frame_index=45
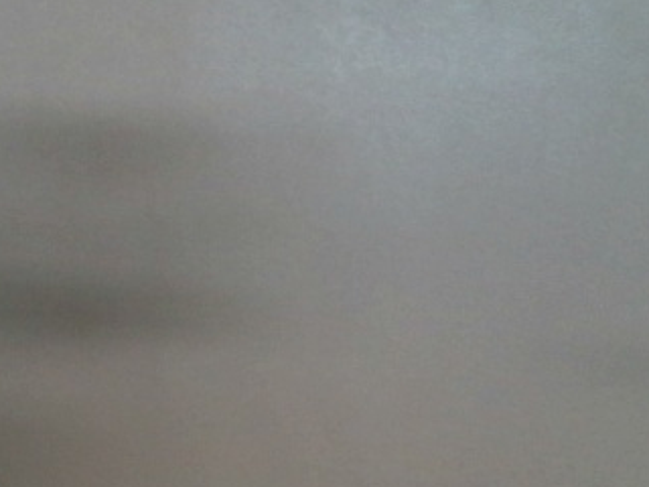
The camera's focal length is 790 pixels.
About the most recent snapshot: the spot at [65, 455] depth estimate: 0.468m
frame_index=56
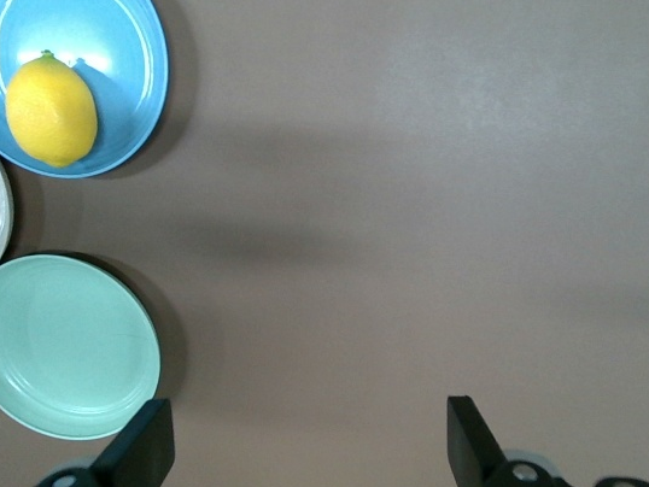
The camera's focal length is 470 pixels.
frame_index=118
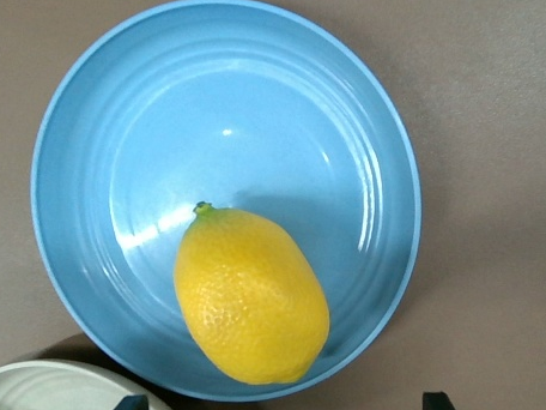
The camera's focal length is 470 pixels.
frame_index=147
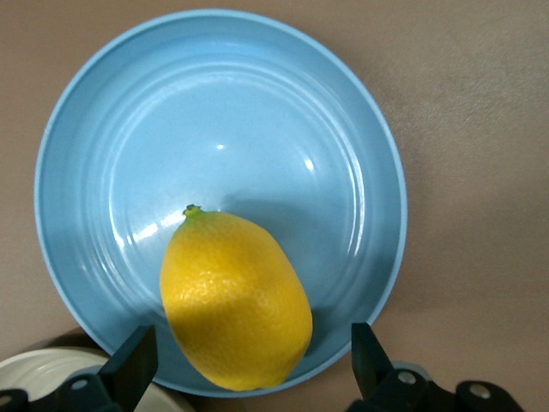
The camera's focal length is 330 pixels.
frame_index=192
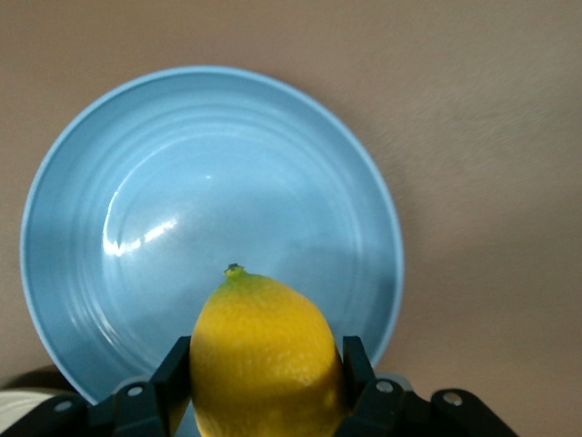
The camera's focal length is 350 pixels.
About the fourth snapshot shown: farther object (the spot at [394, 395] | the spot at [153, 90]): the spot at [153, 90]
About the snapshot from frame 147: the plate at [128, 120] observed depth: 0.187m
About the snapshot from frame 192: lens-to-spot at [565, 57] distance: 0.179m
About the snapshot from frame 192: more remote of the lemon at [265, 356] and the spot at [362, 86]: the spot at [362, 86]
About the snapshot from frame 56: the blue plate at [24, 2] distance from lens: 0.400m
